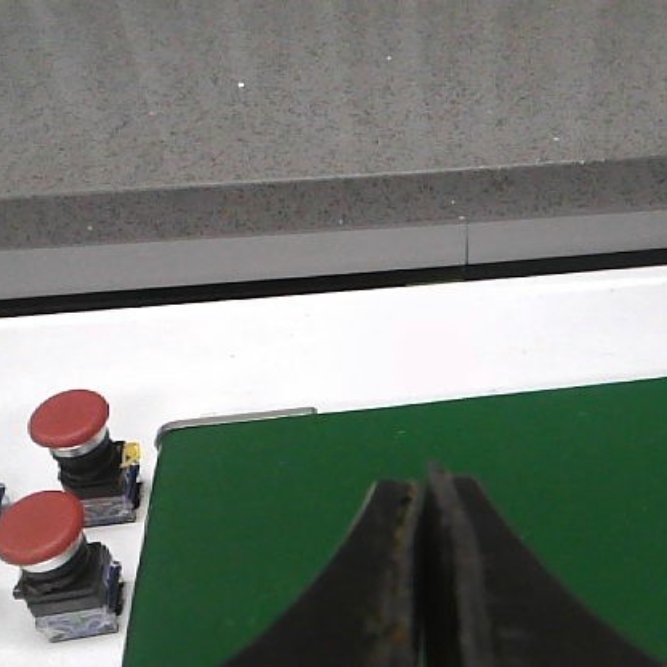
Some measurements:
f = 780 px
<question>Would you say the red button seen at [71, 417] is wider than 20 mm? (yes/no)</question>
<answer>Yes</answer>
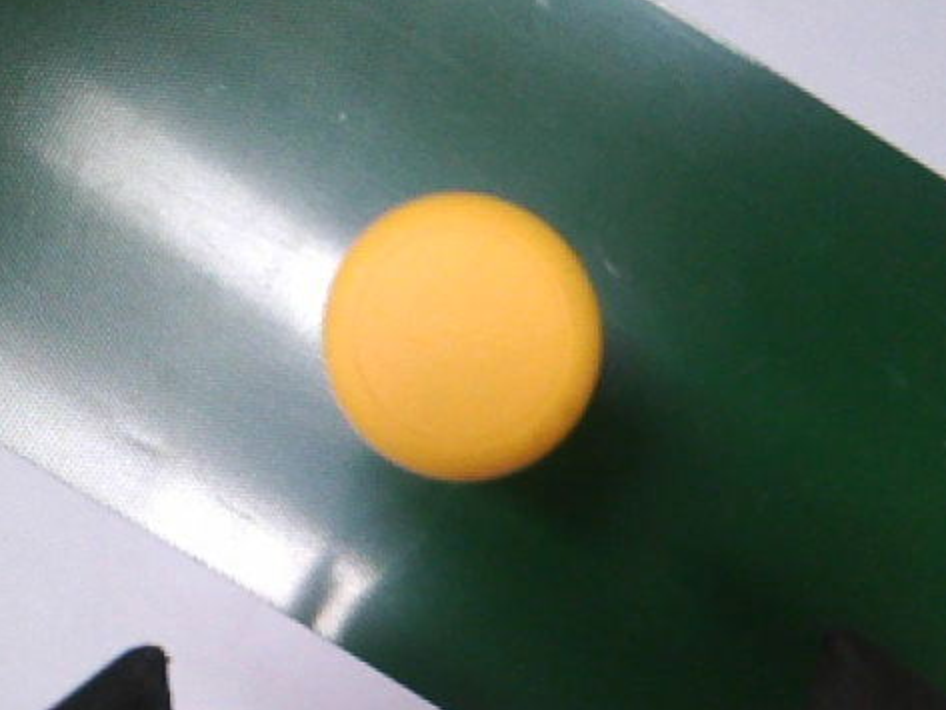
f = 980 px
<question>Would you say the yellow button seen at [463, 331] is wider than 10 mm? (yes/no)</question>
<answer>Yes</answer>
